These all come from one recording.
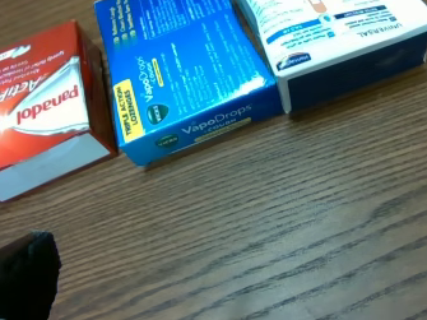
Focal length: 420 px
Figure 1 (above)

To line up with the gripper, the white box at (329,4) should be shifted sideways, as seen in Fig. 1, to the left.
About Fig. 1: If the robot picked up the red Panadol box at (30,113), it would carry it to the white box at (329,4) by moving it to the right in the frame.
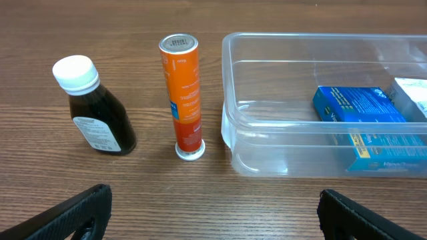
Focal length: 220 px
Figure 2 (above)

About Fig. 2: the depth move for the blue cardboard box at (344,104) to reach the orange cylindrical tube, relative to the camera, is closer
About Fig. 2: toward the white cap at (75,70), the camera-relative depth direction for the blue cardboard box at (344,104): closer
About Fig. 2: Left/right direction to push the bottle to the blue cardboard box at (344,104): right.
